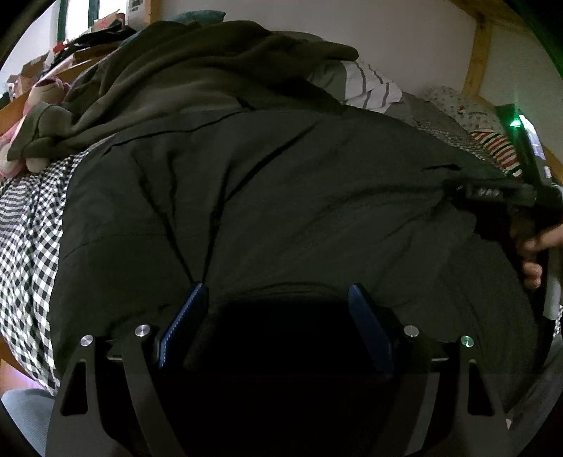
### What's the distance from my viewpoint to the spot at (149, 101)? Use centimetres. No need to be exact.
26 centimetres.

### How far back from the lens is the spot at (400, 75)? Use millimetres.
1005 millimetres.

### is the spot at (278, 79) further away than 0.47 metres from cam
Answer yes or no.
No.

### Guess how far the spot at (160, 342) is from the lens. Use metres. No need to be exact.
0.06 metres.

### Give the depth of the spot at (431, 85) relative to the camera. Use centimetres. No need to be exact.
92 centimetres.

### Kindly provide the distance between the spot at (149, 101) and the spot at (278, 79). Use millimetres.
228 millimetres.

